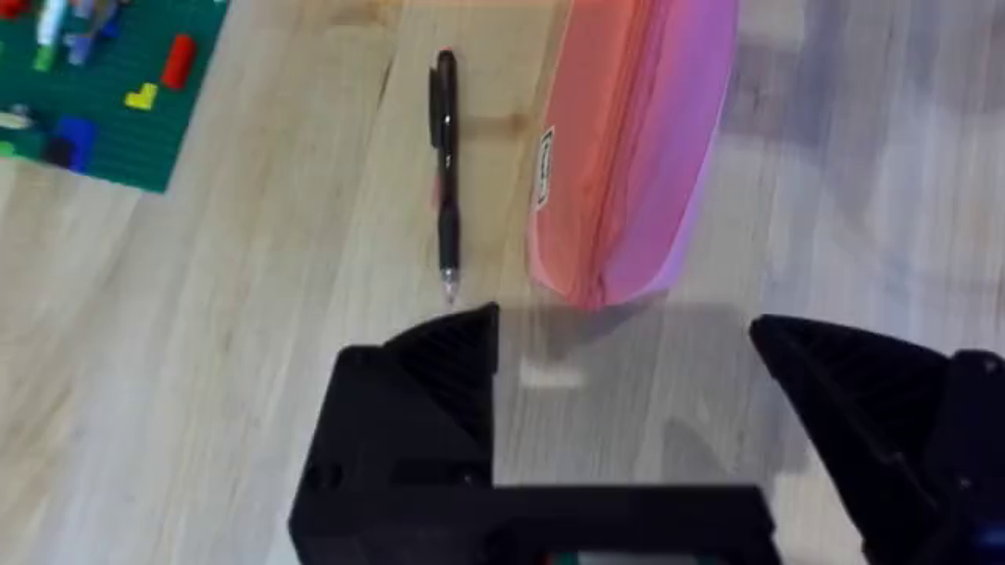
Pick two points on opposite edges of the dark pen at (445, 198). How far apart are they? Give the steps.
Actual size ≈ 14.4 cm
Opposite edges: (441, 52), (448, 300)
Size in the image = √((448 − 441)² + (300 − 52)²) = 248 px
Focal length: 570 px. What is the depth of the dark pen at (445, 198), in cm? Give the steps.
Distance from the camera = focal length × actual size / size in the image = 570 × 14.4 / 248 = 33.1 cm
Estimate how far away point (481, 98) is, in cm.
33.3
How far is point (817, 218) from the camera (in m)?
0.300
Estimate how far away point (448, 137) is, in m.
0.325
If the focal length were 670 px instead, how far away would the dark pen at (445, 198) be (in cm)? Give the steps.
Distance from the camera = focal length × actual size / size in the image = 670 × 14.4 / 248 = 38.9 cm
